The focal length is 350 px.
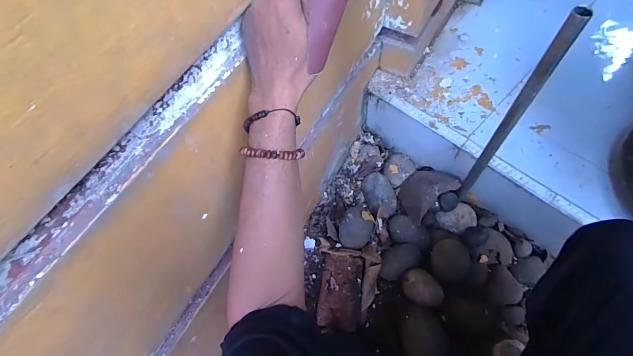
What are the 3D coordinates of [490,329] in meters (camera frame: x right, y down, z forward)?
(0.370, 0.323, 0.751)

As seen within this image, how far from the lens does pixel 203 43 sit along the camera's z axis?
326mm

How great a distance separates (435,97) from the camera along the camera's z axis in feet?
2.69

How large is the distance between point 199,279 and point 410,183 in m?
0.56

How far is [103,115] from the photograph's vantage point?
265 mm

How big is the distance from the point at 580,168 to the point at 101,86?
824 millimetres

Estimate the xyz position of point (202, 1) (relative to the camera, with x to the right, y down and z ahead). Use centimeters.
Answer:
(-9.8, -15.2, 30.4)

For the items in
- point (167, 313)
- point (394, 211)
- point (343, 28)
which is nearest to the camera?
point (167, 313)

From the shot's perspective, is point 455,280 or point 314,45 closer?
point 314,45

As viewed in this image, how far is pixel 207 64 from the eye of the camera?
36.6 cm

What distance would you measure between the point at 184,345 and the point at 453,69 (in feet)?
2.67

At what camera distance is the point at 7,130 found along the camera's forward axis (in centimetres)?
21.4

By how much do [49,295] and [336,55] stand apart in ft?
1.75

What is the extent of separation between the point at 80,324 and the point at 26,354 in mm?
45

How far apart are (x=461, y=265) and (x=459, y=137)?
277 millimetres

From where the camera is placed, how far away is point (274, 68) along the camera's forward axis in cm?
35.0

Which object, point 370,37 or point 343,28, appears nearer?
point 343,28

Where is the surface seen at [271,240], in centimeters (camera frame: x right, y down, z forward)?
(-4.7, 6.4, 36.6)

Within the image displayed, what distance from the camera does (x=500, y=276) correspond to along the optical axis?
779mm

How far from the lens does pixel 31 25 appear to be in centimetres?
20.1

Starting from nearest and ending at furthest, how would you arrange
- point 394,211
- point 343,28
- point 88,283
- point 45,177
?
1. point 45,177
2. point 88,283
3. point 343,28
4. point 394,211

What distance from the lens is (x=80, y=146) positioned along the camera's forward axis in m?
0.26

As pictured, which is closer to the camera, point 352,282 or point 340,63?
point 340,63
